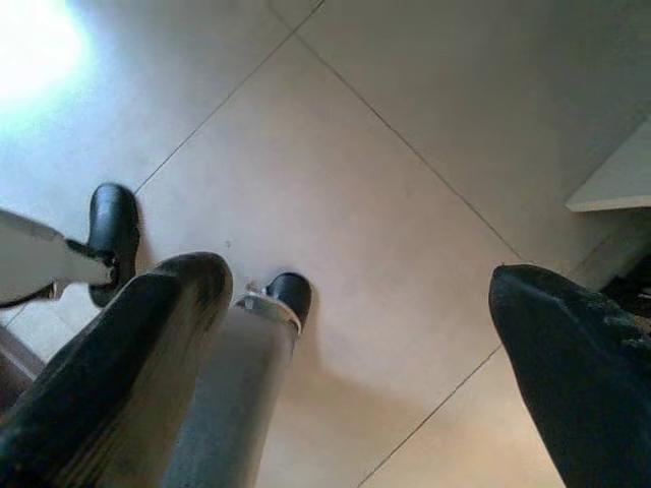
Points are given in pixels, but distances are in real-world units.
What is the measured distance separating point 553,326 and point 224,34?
64.8 centimetres

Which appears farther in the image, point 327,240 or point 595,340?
point 327,240

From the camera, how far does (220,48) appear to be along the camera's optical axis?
607mm

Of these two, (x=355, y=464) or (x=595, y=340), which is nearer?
(x=595, y=340)

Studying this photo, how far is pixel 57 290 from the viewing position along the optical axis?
475 millimetres

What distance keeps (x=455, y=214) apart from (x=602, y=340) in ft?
1.901

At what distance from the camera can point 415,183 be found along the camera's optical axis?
0.618 meters

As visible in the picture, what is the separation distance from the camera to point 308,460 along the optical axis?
0.647 meters

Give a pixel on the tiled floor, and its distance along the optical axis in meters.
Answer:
(407,235), 0.624 meters

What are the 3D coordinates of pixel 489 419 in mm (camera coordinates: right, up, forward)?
(254, -278, 636)

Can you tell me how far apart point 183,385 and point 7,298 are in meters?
0.426

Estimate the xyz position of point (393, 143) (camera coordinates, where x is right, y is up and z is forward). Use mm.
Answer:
(100, 143, 615)

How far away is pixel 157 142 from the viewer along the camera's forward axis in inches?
24.50

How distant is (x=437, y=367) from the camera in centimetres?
63.4

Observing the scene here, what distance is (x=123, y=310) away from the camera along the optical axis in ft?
0.218

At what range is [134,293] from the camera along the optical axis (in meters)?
0.071

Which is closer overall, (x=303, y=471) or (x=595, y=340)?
(x=595, y=340)

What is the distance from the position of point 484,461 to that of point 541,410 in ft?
2.207
